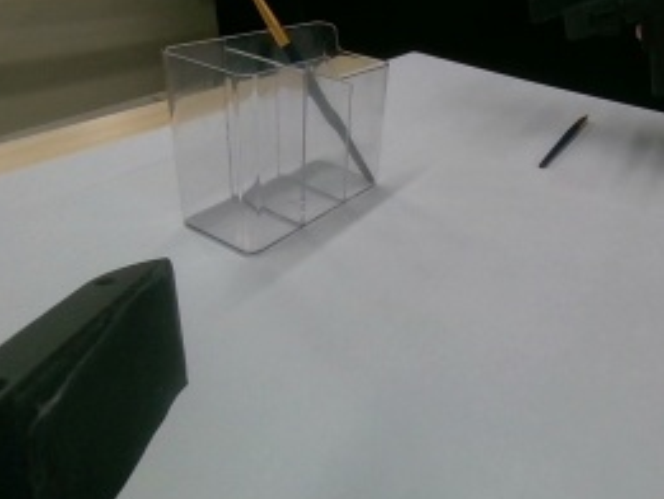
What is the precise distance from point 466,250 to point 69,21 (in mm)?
1445

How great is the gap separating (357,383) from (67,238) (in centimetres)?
19.0

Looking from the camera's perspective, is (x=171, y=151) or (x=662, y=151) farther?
(x=662, y=151)

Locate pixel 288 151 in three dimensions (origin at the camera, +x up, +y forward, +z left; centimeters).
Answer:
(5.3, 30.1, 2.2)

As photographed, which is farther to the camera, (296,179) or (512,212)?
(512,212)

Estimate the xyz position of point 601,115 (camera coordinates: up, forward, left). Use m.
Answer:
(0.140, 0.548, -0.282)

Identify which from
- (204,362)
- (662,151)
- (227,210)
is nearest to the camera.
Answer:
(204,362)

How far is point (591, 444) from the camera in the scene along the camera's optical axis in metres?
0.21

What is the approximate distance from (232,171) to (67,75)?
139.9 centimetres

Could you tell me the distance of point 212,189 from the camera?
0.31 m

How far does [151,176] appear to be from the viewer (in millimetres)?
387

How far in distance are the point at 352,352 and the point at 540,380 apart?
0.279 feet

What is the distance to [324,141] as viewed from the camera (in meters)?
0.32

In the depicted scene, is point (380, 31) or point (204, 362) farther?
point (380, 31)

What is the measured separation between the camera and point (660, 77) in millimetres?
438

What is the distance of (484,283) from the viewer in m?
0.30

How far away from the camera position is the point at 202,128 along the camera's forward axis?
293 millimetres

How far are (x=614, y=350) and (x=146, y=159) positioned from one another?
331mm

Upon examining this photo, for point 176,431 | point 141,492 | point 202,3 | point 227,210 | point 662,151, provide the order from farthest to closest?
1. point 202,3
2. point 662,151
3. point 227,210
4. point 176,431
5. point 141,492

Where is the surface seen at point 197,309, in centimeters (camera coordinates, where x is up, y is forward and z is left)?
(-2.9, 27.4, 6.4)

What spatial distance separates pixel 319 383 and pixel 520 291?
0.13 m

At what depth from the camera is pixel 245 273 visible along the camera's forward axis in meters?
0.30

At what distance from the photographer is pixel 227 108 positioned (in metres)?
0.28
